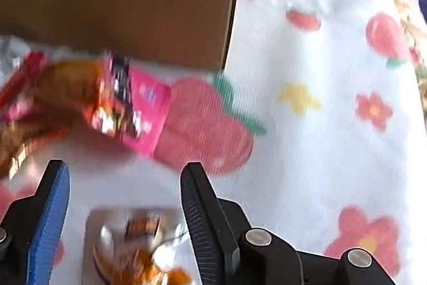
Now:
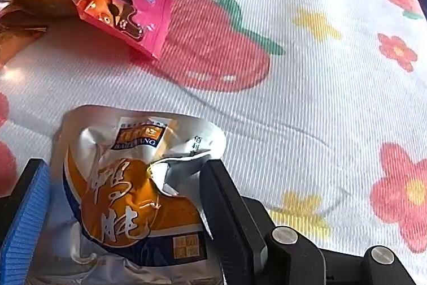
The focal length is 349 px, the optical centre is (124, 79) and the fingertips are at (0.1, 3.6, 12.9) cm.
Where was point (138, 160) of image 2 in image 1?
[144, 250]
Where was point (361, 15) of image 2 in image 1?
[342, 77]
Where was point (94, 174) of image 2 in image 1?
[116, 260]
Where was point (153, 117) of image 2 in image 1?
[150, 212]
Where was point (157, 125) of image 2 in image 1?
[153, 219]
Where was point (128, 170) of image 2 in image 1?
[139, 257]
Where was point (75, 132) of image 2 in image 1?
[96, 229]
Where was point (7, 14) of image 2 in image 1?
[32, 116]
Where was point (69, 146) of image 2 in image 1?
[94, 240]
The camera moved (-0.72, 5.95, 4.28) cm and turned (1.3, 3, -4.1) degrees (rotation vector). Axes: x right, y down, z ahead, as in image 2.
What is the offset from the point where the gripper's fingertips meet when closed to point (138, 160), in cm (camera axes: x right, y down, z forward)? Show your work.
Same point in image 1: (144, 250)
Lens distortion: too large to triangulate
Depth ≈ 11.1 cm
Right of the camera = (x − centre x) × depth / focal length = (138 − 124) × 11.1 / 349 = 0.4 cm
Down from the camera = (y − centre y) × depth / focal length = (160 − 79) × 11.1 / 349 = 2.6 cm
Offset = (right, down, depth) − fingertips = (0.4, 2.6, 11.1) − (0.1, 3.6, 12.9) = (0.3, -1.0, -1.8) cm
Between the fingers? maybe
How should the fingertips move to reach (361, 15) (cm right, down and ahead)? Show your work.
Same point in image 1: (342, 77)
Lens distortion: too large to triangulate
Depth ≈ 20.0 cm
Right of the camera ≈ 16.6 cm
Down from the camera ≈ -4.5 cm
Offset = (right, down, depth) − fingertips = (16.6, -4.5, 20.0) − (0.1, 3.6, 12.9) = (16.5, -8.1, 7.1) cm
Between the fingers? no
